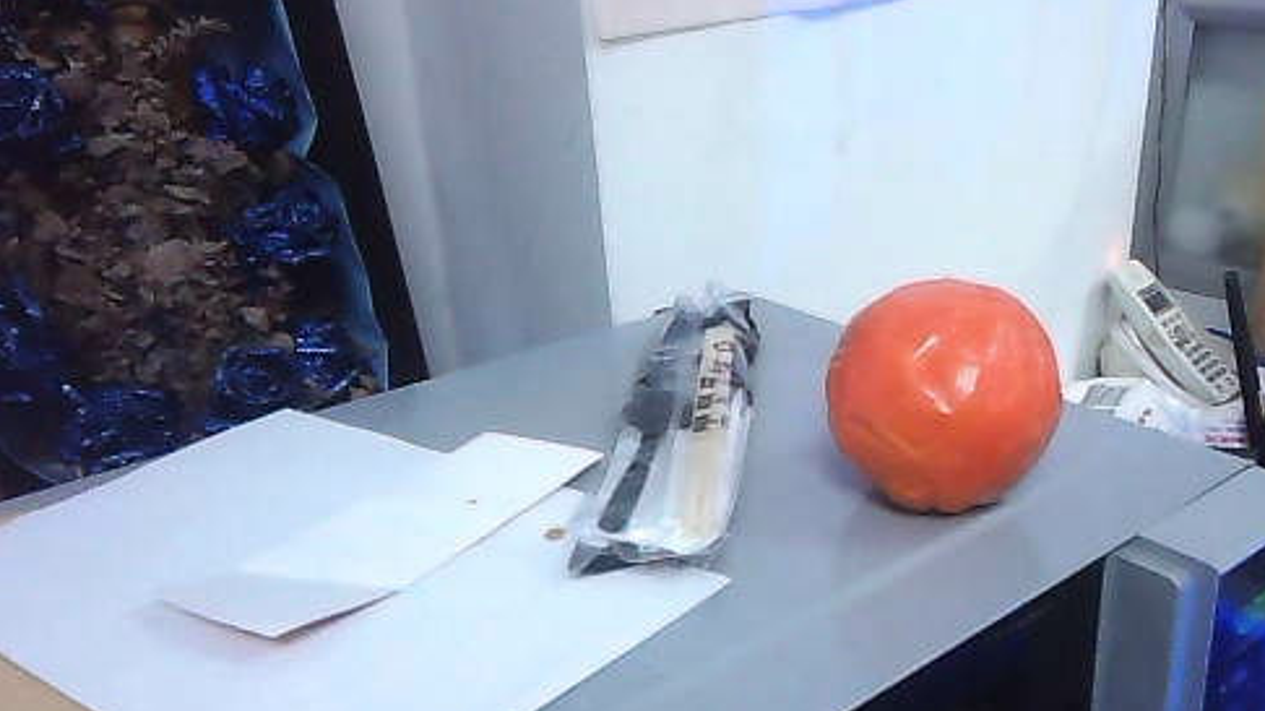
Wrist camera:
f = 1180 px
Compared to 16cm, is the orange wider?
no
